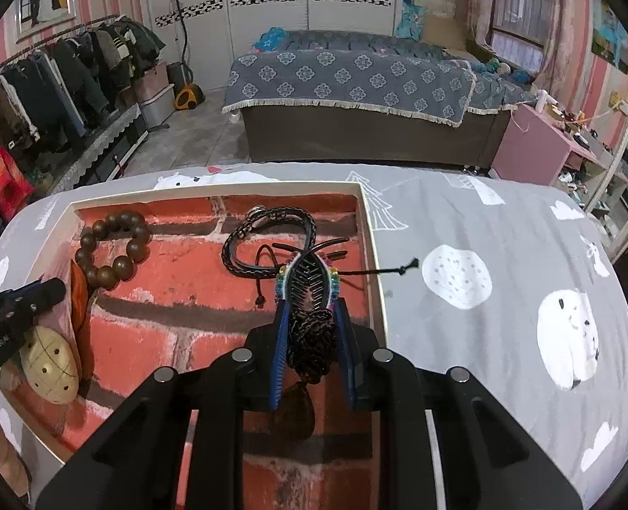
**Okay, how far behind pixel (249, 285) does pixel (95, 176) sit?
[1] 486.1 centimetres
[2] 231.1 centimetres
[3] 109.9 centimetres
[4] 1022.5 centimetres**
3

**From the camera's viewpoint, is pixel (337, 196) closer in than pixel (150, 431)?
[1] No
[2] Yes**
1

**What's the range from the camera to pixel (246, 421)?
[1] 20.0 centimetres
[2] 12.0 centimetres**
2

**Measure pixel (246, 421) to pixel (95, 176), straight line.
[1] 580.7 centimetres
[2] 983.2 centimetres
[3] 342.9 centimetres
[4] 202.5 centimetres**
4

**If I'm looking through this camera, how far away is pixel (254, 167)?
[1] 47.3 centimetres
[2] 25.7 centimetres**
2

